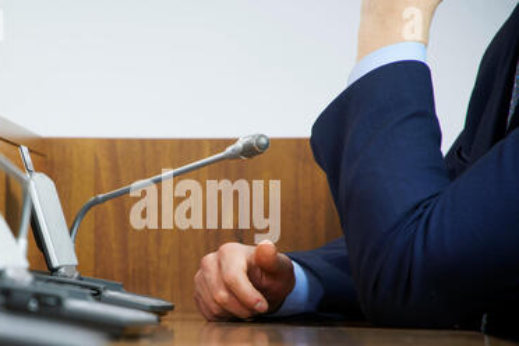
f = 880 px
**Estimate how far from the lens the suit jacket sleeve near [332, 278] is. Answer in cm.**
103.3 cm.

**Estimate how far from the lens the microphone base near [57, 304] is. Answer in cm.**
65.6 cm.

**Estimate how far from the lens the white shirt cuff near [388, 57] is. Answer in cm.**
87.4 cm.

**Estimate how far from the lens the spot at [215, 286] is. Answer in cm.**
94.6 cm.

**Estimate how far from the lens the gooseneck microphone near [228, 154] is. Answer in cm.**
94.4 cm.

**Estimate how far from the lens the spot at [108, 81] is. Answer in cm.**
151.9 cm.

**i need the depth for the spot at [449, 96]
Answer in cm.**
141.0 cm.

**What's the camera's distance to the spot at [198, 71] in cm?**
149.6 cm.

